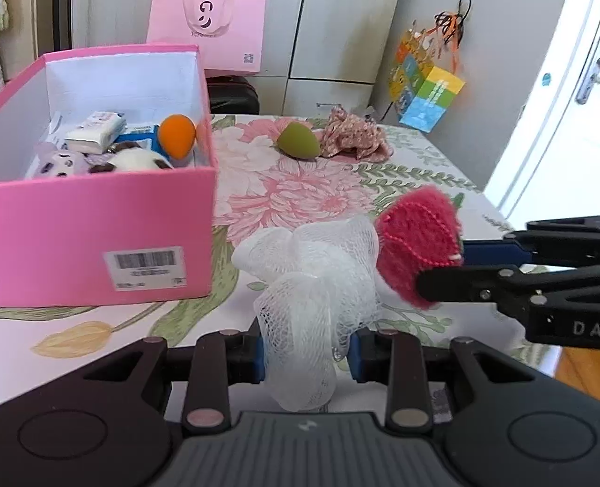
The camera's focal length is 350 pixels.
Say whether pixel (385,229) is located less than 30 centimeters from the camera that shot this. Yes
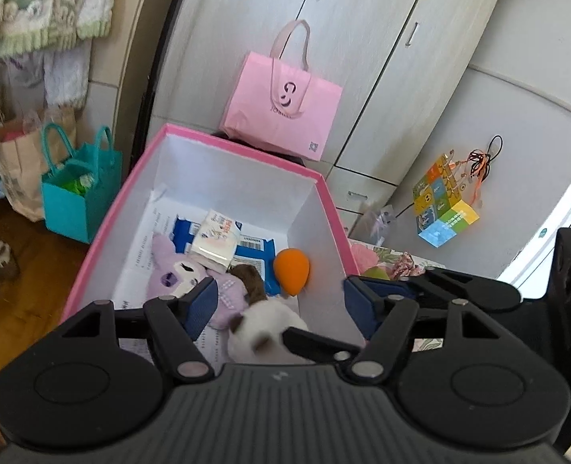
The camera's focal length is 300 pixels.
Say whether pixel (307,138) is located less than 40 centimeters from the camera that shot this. No
